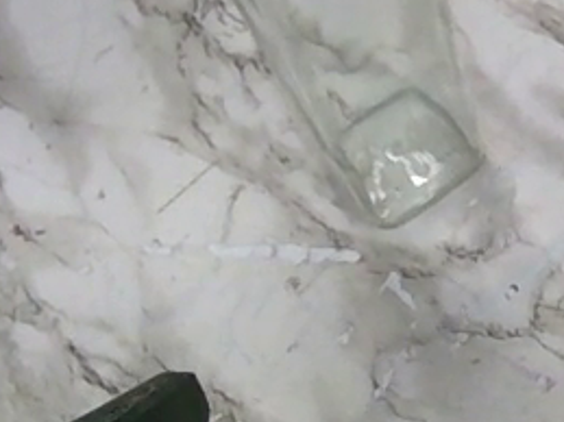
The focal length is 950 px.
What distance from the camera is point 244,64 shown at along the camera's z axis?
1.378 feet

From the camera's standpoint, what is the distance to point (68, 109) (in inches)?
17.19

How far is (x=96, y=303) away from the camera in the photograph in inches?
15.32

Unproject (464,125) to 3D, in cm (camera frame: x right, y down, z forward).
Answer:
(7.3, -3.4, 37.4)

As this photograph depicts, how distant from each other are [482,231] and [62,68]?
0.668 ft

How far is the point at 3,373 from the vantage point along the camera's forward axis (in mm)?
388

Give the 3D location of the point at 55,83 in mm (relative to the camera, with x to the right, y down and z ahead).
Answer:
(-93, -54, 445)

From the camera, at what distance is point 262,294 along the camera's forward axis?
36.9 centimetres

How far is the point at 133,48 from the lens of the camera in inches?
17.38

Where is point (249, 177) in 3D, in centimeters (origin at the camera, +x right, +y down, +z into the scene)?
(-1.1, -1.3, 39.4)

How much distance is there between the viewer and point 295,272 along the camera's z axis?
0.369 metres

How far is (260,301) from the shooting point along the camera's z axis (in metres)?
0.368

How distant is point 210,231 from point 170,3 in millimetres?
118

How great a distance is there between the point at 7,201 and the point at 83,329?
0.235 feet

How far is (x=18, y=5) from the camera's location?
47.3 cm

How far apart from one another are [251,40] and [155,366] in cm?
14.7

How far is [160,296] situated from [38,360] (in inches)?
1.99

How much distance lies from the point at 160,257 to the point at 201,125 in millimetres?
60
